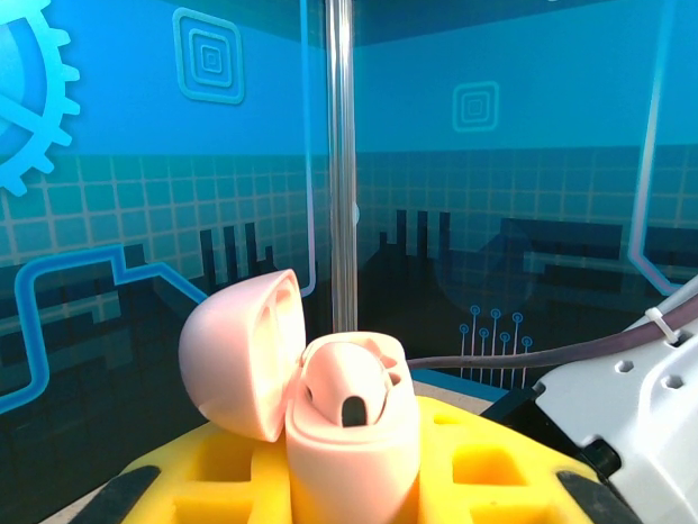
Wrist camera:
Question: what depth is the open pale pink charging case at 351,442 at
Use a full sentence.
Answer: The distance between the lens and the open pale pink charging case at 351,442 is 0.056 meters.

Question: The pale pink earbud at 349,395 or the point at 479,262, farther from camera? Use a full sentence.
Answer: Of the pale pink earbud at 349,395 and the point at 479,262, the one farther from the camera is the point at 479,262.

Question: which of the point at 334,205 and the point at 549,62 does the camera see from farther away
Use a full sentence.
Answer: Of the point at 334,205 and the point at 549,62, the one farther from the camera is the point at 334,205.

Question: Of the point at 443,30 and the point at 81,434, which lies nearer to the camera? Use a full sentence.
Answer: Of the two, the point at 443,30 and the point at 81,434, the one nearest the camera is the point at 81,434.

Question: From the camera, how far is the point at 14,282? Use a full sentence.
Answer: From the lens, the point at 14,282 is about 0.450 meters away.

Question: Check: the point at 313,397 nearer than 0.16 meters to camera? Answer yes or no.
Answer: Yes

Question: How far is the point at 443,30 from the point at 14,282? Use a full sentence.
Answer: Between the point at 443,30 and the point at 14,282, the distance is 0.688 meters.

